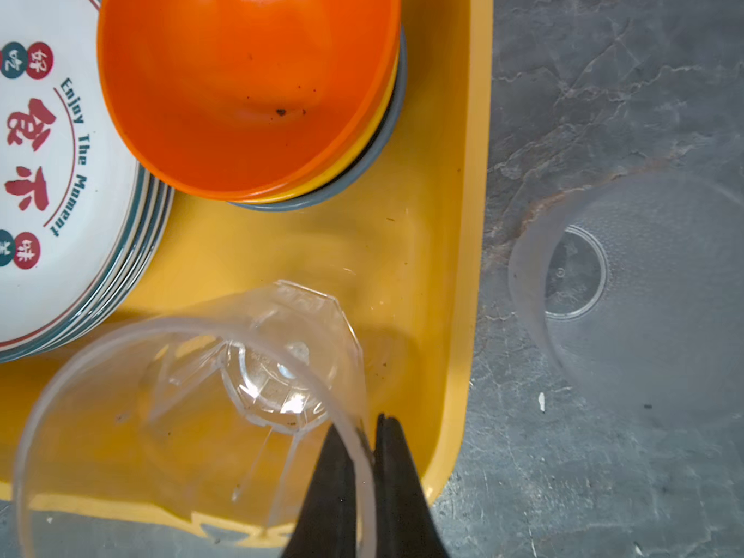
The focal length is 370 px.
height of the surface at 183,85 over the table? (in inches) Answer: 2.6 in
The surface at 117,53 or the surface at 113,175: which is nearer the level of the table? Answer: The surface at 113,175
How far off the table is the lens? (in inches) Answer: 8.0 in
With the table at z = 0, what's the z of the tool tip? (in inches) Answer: 4.3 in
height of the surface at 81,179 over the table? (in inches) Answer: 1.2 in
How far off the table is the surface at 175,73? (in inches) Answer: 2.6 in
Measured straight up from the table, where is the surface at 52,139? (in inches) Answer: 1.2 in
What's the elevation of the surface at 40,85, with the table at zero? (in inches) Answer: 1.2 in
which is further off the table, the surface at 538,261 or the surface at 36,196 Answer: The surface at 36,196
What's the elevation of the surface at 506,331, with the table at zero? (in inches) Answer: 0.0 in
